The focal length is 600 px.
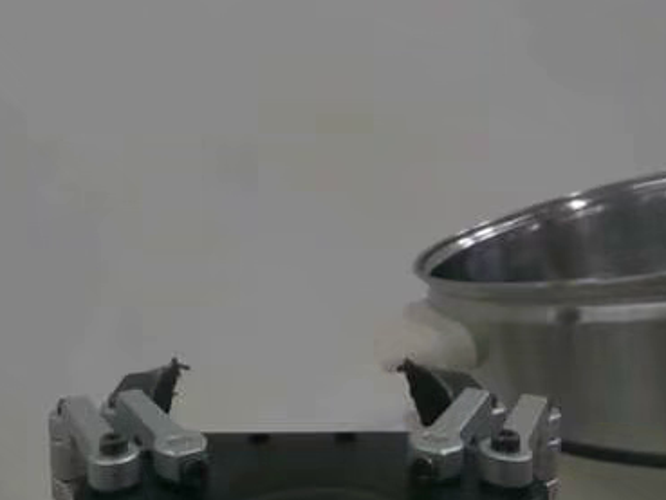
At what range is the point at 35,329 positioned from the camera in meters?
0.604

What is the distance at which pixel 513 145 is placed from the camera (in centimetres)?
68.6

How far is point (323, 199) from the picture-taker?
0.651m

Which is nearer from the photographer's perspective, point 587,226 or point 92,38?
point 587,226

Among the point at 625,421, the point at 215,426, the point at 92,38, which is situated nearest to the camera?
the point at 625,421

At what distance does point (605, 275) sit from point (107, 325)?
1.554 ft

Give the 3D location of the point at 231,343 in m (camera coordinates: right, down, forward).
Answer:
(-0.113, 0.103, 0.650)

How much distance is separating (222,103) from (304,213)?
146 millimetres

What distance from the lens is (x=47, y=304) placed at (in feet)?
1.981

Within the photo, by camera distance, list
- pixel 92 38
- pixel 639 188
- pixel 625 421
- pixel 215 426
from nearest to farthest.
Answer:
pixel 625 421 < pixel 639 188 < pixel 92 38 < pixel 215 426

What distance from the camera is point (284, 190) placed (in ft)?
2.105

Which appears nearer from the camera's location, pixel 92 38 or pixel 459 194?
pixel 92 38

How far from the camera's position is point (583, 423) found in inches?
10.14

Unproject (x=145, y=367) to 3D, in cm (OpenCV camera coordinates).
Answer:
(-20.6, 12.8, 63.3)

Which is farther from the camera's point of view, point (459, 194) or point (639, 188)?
point (459, 194)

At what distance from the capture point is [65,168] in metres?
0.591

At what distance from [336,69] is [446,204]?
192mm

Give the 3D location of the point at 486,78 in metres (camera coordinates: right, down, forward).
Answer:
(0.166, -0.188, 0.671)

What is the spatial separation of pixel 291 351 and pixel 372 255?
139 mm

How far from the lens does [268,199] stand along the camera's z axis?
639mm

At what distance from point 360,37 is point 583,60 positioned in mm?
255

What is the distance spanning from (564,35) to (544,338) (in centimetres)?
53.1

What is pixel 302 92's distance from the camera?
0.633m
